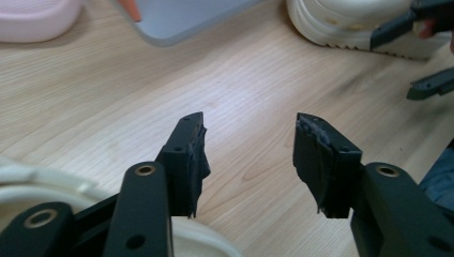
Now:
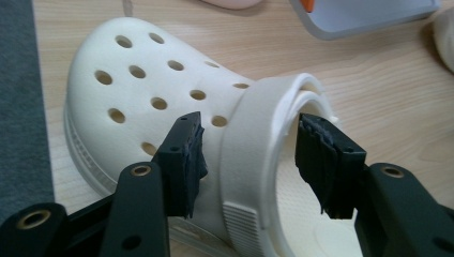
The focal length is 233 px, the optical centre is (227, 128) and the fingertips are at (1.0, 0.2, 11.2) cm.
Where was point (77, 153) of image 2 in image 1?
out of view
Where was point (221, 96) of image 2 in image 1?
out of view
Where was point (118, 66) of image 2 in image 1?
out of view
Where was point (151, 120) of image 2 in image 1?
out of view
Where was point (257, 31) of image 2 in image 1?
[79, 60]
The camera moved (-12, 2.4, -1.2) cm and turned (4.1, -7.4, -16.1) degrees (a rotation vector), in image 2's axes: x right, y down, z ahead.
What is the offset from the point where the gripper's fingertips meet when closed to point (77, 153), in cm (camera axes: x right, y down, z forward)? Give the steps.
Same point in image 1: out of view, so can't triangulate
Depth by eye ≈ 14.2 cm
Right of the camera = (x − centre x) × depth / focal length = (77 − 227) × 14.2 / 233 = -9.1 cm
Down from the camera = (y − centre y) × depth / focal length = (153 − 128) × 14.2 / 233 = 1.5 cm
Offset = (right, down, depth) − fingertips = (-9.1, 1.5, 14.2) − (1.0, 0.2, 11.2) = (-10.1, 1.3, 3.0) cm
Between the fingers? no
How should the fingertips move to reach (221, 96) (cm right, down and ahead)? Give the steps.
Same point in image 1: out of view, so can't triangulate
Depth by eye ≈ 12.3 cm
Right of the camera = (x − centre x) × depth / focal length = (221 − 227) × 12.3 / 233 = -0.3 cm
Down from the camera = (y − centre y) × depth / focal length = (96 − 128) × 12.3 / 233 = -1.7 cm
Offset = (right, down, depth) − fingertips = (-0.3, -1.7, 12.3) − (1.0, 0.2, 11.2) = (-1.3, -1.9, 1.1) cm
Between the fingers? no
